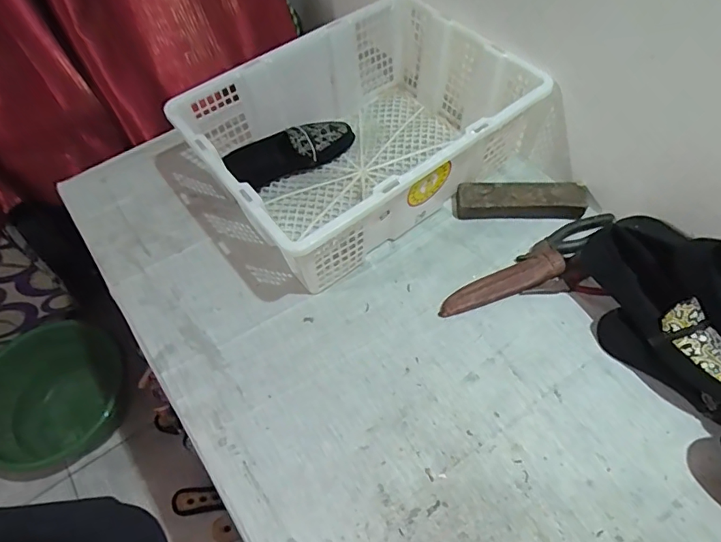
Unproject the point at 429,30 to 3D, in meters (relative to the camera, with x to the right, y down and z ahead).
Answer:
(0.120, -0.417, 0.859)

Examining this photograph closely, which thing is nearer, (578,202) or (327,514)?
(327,514)

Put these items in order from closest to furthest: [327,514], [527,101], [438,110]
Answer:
[327,514] → [527,101] → [438,110]

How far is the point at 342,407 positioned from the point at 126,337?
0.93 metres

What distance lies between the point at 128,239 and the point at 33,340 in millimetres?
790

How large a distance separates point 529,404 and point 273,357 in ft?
1.11

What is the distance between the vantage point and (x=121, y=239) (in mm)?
752

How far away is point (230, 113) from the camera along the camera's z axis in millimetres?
805

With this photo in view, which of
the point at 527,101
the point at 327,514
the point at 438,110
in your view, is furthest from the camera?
the point at 438,110

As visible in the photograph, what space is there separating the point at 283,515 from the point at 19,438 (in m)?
1.14

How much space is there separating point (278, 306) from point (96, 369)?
0.93 metres

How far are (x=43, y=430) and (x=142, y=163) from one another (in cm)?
92.9

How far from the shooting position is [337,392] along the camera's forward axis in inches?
25.06

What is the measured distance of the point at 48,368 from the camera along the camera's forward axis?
134.1 cm

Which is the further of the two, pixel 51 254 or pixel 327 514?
pixel 51 254

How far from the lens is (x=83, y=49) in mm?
838

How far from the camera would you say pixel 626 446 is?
1.935 ft

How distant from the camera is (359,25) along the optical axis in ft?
2.73

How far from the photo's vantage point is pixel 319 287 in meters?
0.71

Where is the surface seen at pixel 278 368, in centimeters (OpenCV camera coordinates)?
(-10.9, 12.9, 65.1)

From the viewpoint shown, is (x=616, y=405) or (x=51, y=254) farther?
(x=51, y=254)

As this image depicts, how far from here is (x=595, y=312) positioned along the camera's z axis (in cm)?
68.5

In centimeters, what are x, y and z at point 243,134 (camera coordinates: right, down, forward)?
(-19.4, -22.6, 82.0)
